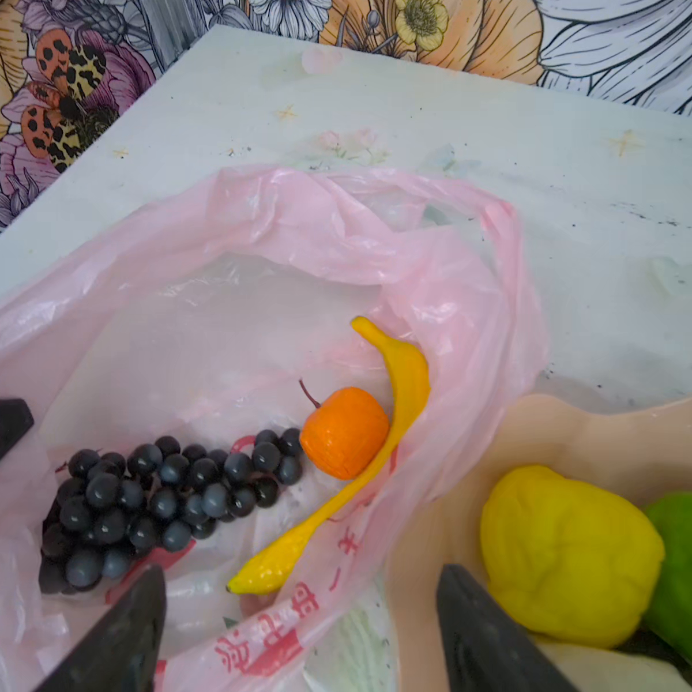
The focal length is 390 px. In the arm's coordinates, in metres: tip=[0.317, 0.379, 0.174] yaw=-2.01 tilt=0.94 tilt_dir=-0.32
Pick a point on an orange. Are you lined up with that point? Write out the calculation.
Orange: at (346, 428)
Spot straight below the gripper: (332, 581)
Error right in the picture ≈ 0.009 m
Error up in the picture ≈ 0.075 m
Picture right, in the arm's axes = (cos(yaw), sin(yaw)) = (cos(-2.01), sin(-2.01)) = (-0.425, -0.905)
Picture up, in the arm's axes = (-sin(yaw), cos(yaw)) = (0.905, -0.425)
Move = error right * picture right + error up * picture up = 0.009 * (-0.425, -0.905) + 0.075 * (0.905, -0.425) = (0.064, -0.040) m
New position = tip + move = (0.317, 0.379) + (0.064, -0.040) = (0.381, 0.339) m
Length of the move = sqrt(0.064^2 + (-0.040)^2) = 0.075 m
Lined up (within 0.02 m)? 0.075 >= 0.02, so no
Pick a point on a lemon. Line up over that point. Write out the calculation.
Lemon: at (573, 549)
Spot straight below the gripper: (332, 581)
Error right in the picture ≈ 0.098 m
Error up in the picture ≈ 0.011 m
Picture right, in the arm's axes = (cos(yaw), sin(yaw)) = (cos(-2.01), sin(-2.01)) = (-0.425, -0.905)
Picture up, in the arm's axes = (-sin(yaw), cos(yaw)) = (0.905, -0.425)
Move = error right * picture right + error up * picture up = 0.098 * (-0.425, -0.905) + 0.011 * (0.905, -0.425) = (-0.032, -0.093) m
New position = tip + move = (0.317, 0.379) + (-0.032, -0.093) = (0.285, 0.286) m
Length of the move = sqrt((-0.032)^2 + (-0.093)^2) = 0.098 m
Lined up before moving (within 0.02 m)? 0.098 >= 0.02, so no
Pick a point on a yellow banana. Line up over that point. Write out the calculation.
Yellow banana: at (262, 578)
Spot straight below the gripper: (332, 581)
Error right in the picture ≈ -0.045 m
Error up in the picture ≈ 0.001 m
Picture right, in the arm's axes = (cos(yaw), sin(yaw)) = (cos(-2.01), sin(-2.01)) = (-0.425, -0.905)
Picture up, in the arm's axes = (-sin(yaw), cos(yaw)) = (0.905, -0.425)
Move = error right * picture right + error up * picture up = -0.045 * (-0.425, -0.905) + 0.001 * (0.905, -0.425) = (0.020, 0.040) m
New position = tip + move = (0.317, 0.379) + (0.020, 0.040) = (0.337, 0.419) m
Length of the move = sqrt(0.020^2 + 0.040^2) = 0.045 m
Lined up before moving (within 0.02 m)? 0.045 >= 0.02, so no
